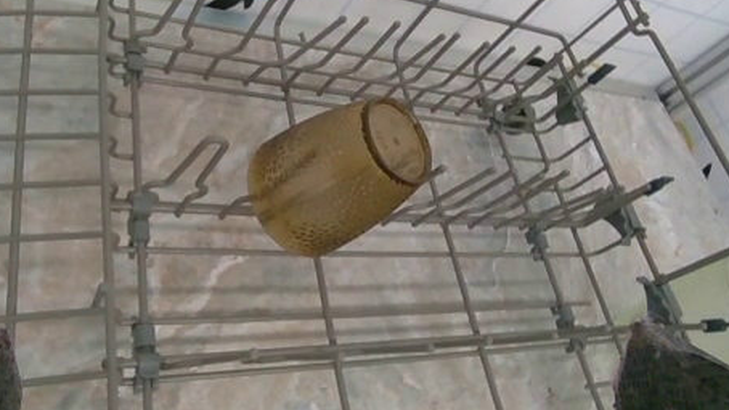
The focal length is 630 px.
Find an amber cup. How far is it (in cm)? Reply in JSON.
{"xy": [336, 174], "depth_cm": 30.7}
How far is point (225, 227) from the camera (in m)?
0.411
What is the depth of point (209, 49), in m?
0.495
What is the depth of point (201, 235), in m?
0.400
